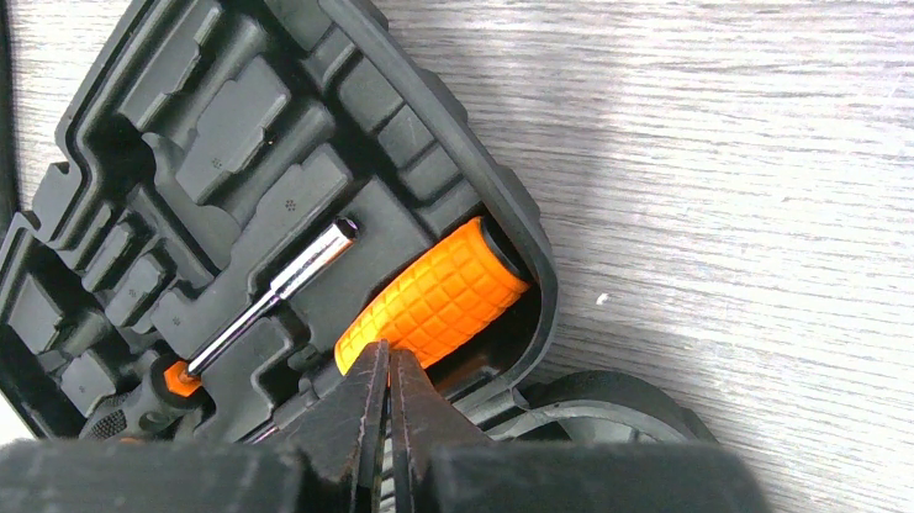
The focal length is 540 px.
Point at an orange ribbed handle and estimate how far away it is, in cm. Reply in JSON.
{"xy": [458, 289], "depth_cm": 13.8}
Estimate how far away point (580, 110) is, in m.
0.139
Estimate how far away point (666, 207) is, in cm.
13.9
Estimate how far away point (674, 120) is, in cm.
13.1
